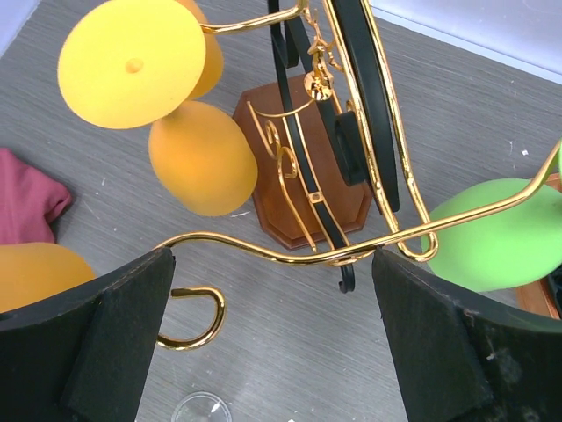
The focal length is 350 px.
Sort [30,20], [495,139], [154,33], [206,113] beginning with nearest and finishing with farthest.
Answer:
[154,33] < [206,113] < [495,139] < [30,20]

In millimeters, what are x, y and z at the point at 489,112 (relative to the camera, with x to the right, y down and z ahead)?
(269, -129, 431)

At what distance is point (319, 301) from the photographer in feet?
1.307

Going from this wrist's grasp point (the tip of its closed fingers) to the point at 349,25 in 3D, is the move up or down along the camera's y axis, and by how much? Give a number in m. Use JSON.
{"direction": "up", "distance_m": 0.096}

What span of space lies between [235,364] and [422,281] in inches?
13.29

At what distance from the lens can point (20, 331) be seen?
6.2 cm

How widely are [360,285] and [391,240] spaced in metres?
0.266

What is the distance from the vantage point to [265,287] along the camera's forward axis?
1.330 ft

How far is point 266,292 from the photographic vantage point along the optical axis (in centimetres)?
40.4

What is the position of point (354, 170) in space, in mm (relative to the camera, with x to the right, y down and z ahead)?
(44, -25, 196)

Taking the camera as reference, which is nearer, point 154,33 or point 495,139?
point 154,33

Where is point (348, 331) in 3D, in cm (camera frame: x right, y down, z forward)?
(8.1, 13.2, 39.0)

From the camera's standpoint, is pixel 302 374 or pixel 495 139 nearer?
pixel 302 374

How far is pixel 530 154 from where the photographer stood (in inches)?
16.42

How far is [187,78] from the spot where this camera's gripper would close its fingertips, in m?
0.093

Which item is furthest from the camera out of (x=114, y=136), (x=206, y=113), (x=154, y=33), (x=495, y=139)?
(x=114, y=136)

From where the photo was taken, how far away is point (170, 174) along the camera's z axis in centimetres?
24.5

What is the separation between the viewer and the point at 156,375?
0.393 m

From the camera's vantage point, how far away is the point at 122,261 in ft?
1.386

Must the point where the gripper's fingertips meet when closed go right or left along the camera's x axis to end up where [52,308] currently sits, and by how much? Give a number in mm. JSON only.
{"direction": "left", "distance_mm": 52}

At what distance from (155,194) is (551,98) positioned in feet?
1.685

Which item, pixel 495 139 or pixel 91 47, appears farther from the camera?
pixel 495 139

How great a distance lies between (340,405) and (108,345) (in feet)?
1.147

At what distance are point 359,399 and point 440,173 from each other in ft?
0.914

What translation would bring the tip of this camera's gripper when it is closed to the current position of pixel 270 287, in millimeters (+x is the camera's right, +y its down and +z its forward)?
(-4, 68, 256)

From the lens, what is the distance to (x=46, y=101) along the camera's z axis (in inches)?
18.76

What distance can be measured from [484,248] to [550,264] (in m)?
0.038
